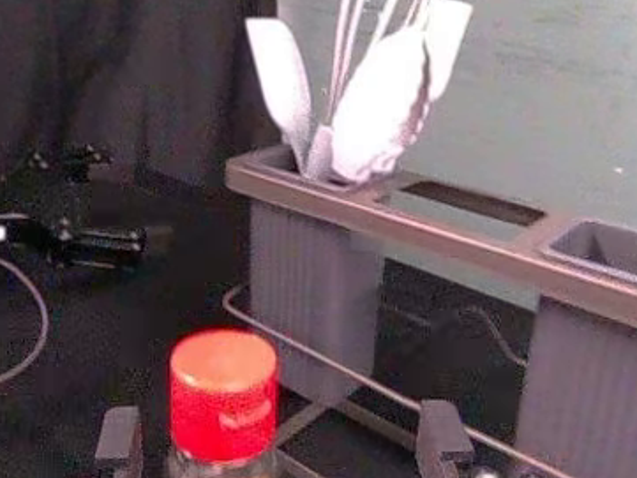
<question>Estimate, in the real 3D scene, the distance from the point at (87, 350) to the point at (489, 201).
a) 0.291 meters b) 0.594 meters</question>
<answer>a</answer>
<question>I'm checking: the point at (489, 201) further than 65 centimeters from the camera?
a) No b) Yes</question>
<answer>a</answer>
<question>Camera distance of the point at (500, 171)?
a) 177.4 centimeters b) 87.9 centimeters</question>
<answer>b</answer>
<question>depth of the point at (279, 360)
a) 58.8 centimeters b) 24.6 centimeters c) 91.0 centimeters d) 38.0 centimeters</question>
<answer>d</answer>
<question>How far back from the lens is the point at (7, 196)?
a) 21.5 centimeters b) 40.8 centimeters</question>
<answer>b</answer>
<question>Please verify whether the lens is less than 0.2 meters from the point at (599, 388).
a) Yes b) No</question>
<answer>b</answer>
